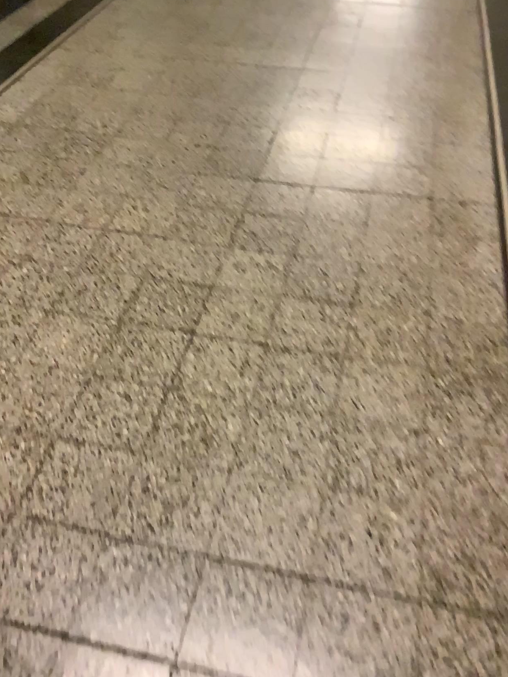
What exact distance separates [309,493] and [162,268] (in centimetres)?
86

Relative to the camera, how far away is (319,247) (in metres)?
2.02

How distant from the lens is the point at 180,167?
237 cm

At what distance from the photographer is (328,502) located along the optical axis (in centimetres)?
134

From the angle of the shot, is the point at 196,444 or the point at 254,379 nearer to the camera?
the point at 196,444

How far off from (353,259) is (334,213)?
260 millimetres

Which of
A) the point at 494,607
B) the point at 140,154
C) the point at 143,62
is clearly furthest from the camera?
the point at 143,62

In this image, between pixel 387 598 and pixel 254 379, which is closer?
pixel 387 598

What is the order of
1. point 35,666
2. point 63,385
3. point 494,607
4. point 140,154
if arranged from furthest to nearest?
point 140,154 → point 63,385 → point 494,607 → point 35,666

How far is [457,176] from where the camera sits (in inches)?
92.5

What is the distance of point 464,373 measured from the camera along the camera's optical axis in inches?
64.1

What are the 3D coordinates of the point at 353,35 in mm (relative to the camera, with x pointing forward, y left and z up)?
(3421, -513, 1572)

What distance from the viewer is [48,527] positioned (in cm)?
129

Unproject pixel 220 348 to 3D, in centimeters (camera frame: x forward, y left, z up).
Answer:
(168, 9, -3)

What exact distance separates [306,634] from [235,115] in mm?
2131

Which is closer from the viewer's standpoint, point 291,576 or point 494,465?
point 291,576

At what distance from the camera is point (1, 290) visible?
1.84m

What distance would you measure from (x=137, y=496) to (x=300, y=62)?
2471mm

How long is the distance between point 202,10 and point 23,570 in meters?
3.35

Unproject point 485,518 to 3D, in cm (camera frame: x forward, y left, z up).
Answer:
(133, -47, -36)

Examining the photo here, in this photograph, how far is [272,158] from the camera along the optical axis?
244 cm

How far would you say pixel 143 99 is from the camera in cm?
281

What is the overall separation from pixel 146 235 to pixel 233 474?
95 centimetres
